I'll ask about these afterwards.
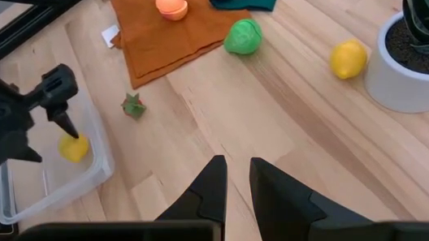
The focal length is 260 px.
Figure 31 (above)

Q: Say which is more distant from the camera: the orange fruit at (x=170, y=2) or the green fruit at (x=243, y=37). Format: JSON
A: {"estimate": "orange fruit"}
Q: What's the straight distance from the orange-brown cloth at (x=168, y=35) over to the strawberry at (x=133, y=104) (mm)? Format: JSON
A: {"estimate_mm": 152}
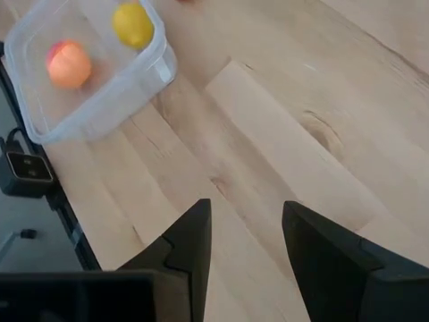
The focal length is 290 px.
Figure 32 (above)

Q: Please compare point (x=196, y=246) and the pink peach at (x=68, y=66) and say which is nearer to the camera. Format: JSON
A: {"estimate": "point (x=196, y=246)"}
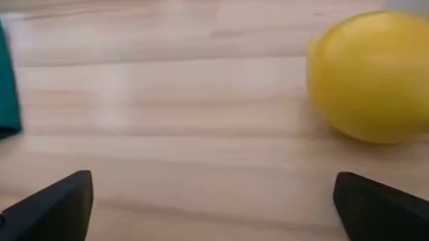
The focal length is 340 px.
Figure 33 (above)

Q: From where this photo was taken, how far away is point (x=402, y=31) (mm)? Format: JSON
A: {"estimate_mm": 101}
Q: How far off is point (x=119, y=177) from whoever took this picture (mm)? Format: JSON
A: {"estimate_mm": 123}
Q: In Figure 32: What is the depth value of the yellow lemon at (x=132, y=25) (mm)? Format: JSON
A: {"estimate_mm": 301}
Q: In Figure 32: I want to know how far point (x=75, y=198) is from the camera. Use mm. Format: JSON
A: {"estimate_mm": 332}
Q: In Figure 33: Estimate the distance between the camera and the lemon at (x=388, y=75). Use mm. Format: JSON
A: {"estimate_mm": 100}
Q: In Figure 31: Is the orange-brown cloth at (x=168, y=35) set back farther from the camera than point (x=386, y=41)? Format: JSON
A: {"estimate": true}
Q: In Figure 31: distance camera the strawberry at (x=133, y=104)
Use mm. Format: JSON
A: {"estimate_mm": 409}
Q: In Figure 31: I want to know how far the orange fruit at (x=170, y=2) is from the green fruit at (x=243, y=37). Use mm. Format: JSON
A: {"estimate_mm": 165}
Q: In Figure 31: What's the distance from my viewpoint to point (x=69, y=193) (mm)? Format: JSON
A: {"estimate_mm": 344}
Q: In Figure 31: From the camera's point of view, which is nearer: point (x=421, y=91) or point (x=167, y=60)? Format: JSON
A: {"estimate": "point (x=421, y=91)"}
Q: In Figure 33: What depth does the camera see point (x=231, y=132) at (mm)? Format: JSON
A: {"estimate_mm": 133}
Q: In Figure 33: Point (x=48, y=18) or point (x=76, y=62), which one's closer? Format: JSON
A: {"estimate": "point (x=76, y=62)"}
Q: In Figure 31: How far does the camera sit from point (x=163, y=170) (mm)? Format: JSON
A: {"estimate_mm": 380}
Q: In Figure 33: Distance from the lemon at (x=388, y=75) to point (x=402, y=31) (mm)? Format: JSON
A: {"estimate_mm": 13}
